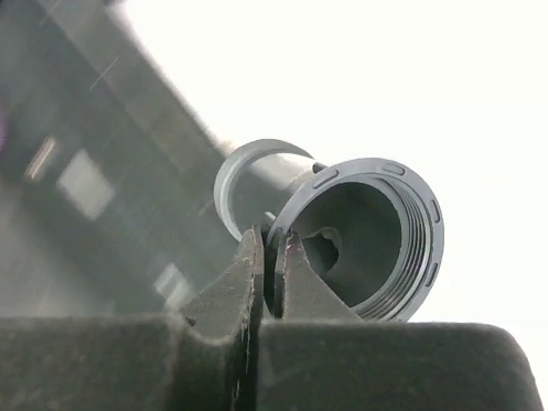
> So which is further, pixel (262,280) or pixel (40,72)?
Pixel (40,72) is the farther one.
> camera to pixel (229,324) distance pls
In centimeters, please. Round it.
The depth is 8 centimeters.
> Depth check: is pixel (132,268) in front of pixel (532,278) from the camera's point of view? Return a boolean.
false
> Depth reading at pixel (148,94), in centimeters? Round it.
About 26 centimeters from the camera.
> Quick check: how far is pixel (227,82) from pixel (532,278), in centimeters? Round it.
~22 centimeters
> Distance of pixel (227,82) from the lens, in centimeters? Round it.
About 25 centimeters.
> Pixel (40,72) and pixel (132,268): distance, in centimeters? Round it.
Roughly 14 centimeters in a straight line.
